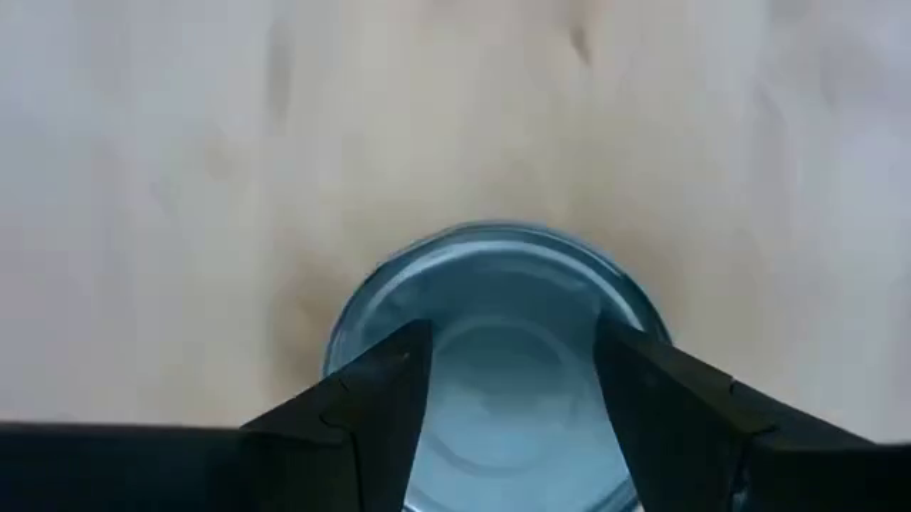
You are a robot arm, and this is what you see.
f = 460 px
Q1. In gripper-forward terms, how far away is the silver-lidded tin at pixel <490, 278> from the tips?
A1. 0.4 in

